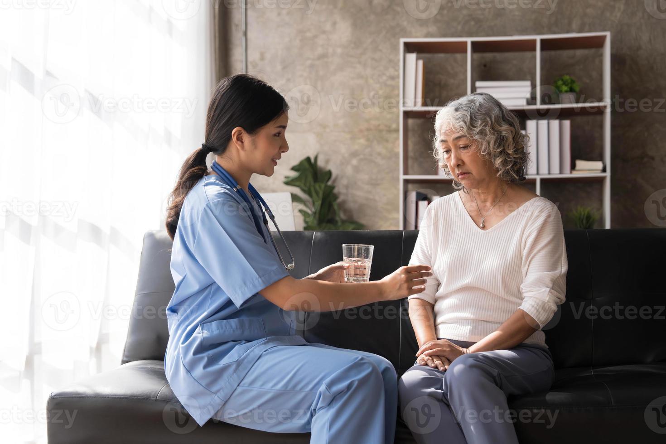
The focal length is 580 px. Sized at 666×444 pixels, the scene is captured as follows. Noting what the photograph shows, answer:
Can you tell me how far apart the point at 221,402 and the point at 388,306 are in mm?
847

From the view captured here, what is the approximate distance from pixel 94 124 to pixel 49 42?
0.41 metres

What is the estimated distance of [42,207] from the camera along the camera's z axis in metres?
2.36

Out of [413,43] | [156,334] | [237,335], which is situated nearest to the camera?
[237,335]

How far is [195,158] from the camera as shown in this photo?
172cm

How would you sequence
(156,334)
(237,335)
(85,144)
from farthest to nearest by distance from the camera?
(85,144), (156,334), (237,335)

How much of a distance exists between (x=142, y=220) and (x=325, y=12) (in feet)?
6.94

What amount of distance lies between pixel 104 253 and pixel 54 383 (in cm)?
62

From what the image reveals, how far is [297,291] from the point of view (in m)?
1.45

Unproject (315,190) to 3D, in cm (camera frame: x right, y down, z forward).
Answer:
(-12, -22, 406)

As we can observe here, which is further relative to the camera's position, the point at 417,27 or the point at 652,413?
the point at 417,27

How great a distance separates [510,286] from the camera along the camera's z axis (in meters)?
1.81

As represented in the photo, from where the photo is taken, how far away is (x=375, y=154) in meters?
4.16

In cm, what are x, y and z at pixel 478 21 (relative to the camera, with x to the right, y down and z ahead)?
(101, -140, 403)

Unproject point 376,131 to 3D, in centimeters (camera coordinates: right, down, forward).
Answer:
(31, -65, 415)

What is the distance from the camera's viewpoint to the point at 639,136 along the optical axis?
3.90 meters

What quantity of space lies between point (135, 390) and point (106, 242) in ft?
3.97

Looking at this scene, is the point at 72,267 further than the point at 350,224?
No

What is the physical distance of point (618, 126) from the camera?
3.92 m

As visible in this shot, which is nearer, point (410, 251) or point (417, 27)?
point (410, 251)

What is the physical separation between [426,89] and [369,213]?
97 centimetres

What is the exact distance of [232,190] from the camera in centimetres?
159

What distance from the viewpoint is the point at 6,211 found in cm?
221
